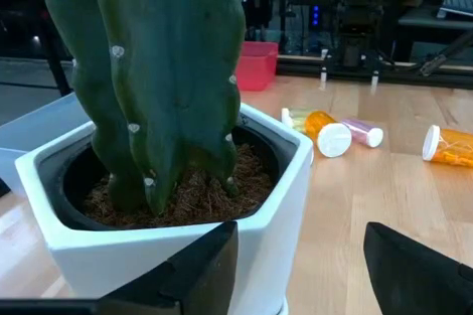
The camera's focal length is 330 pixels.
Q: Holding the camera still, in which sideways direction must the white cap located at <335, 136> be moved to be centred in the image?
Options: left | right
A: left
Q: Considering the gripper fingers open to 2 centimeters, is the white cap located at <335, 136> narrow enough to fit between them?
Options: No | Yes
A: No
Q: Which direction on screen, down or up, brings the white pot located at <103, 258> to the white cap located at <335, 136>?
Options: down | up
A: up
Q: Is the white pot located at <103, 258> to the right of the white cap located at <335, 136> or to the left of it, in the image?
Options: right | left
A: left
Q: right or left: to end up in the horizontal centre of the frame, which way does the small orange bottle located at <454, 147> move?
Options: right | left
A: left
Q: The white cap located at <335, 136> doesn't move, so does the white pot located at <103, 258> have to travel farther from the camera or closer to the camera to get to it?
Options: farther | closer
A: farther
